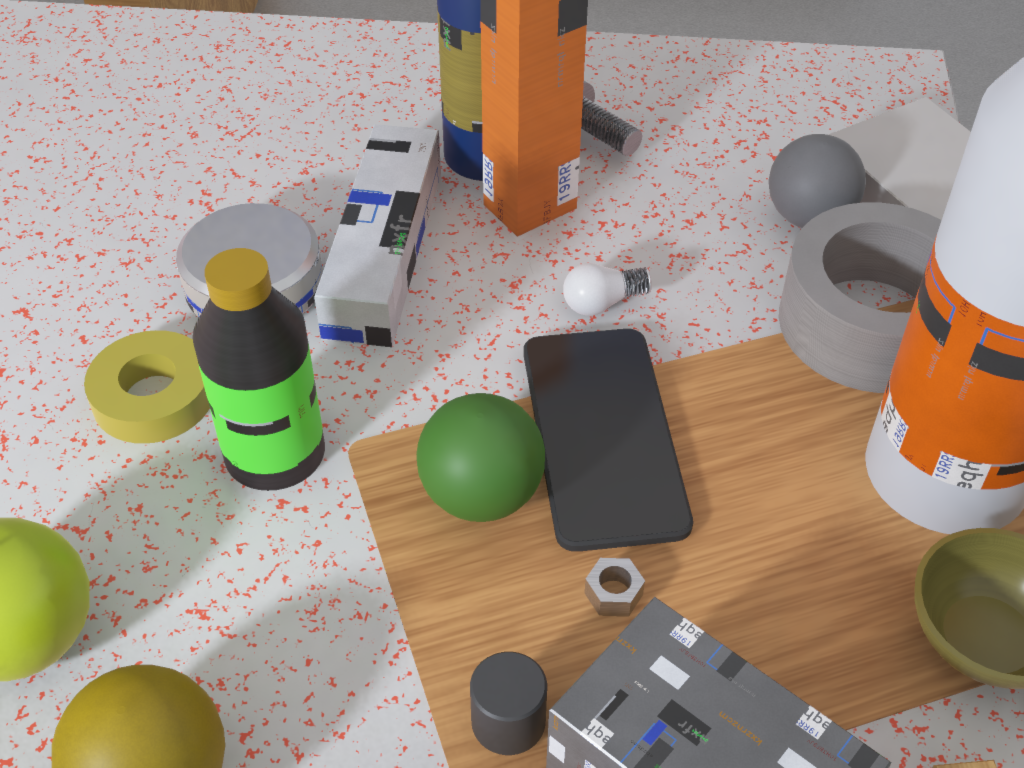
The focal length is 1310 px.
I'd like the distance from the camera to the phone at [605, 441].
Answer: 71.6 cm.
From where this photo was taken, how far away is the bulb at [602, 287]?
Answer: 77.2 cm.
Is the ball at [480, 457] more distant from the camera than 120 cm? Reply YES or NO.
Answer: NO.
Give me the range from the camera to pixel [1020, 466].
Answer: 64.4 cm.
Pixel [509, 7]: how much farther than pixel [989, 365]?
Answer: 12.8 cm.
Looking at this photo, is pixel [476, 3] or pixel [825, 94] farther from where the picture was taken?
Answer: Pixel [825, 94].
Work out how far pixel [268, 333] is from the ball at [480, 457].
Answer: 11.9 cm.
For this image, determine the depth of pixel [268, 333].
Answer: 63.1 cm.
